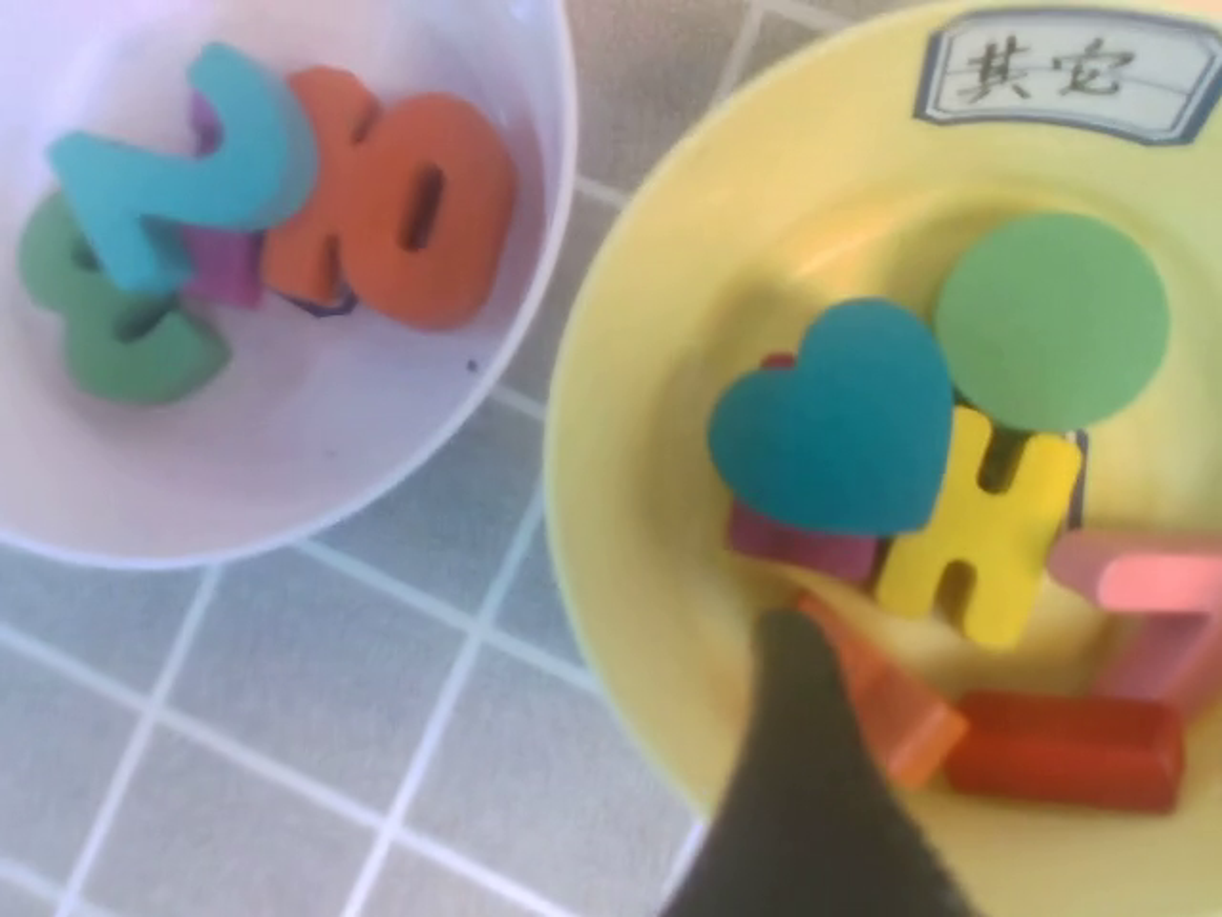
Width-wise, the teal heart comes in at 0.03 meters.
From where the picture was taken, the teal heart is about 0.17 meters away.
